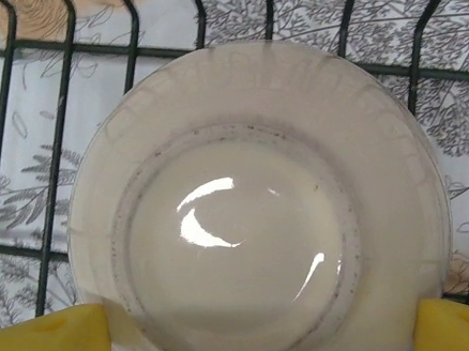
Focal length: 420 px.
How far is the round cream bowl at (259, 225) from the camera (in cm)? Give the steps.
Real size ≈ 8.6 cm
Edges: (70, 227), (450, 234)
Size in pixels = √((450 − 70)² + (234 − 227)²) = 380 px
Depth = focal length × real size ÷ size in pixels = 420 × 8.6 ÷ 380 = 9.5 cm
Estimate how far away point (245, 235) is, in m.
0.087
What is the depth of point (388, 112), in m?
0.091
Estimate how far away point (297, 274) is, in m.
0.087
